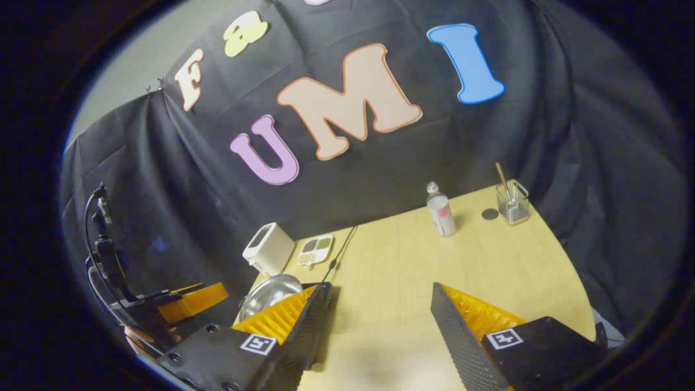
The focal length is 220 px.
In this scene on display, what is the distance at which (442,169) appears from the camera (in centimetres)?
65.6

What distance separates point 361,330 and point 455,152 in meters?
0.667

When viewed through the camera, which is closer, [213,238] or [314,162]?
[314,162]

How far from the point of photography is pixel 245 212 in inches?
34.56

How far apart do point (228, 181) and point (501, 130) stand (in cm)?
105.0

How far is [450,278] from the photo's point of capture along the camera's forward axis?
1.438ft

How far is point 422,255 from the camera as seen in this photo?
1.830 feet

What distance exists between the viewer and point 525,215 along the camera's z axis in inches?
16.91

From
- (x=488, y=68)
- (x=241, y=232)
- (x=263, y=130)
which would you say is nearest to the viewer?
(x=488, y=68)

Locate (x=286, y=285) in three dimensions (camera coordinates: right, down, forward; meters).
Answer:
(-0.206, 0.323, 0.601)

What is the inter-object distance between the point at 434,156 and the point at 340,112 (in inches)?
13.31

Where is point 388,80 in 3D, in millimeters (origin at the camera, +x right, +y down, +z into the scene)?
(104, -378, 509)

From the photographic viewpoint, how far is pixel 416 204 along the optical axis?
2.485 feet

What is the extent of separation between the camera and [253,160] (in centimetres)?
71.5

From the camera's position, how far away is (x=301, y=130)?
0.640 m

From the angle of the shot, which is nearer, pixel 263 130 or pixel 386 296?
pixel 386 296

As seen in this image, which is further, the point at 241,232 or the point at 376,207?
the point at 241,232

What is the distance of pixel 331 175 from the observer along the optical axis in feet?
2.392

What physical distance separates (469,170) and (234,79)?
90.4 centimetres

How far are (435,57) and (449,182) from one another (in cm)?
48.6

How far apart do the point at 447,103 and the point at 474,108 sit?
0.093 metres

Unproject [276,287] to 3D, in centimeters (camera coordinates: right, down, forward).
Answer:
(-24.7, 34.3, 61.4)

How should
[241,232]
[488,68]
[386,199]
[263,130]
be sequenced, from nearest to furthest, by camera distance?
[488,68] < [263,130] < [386,199] < [241,232]
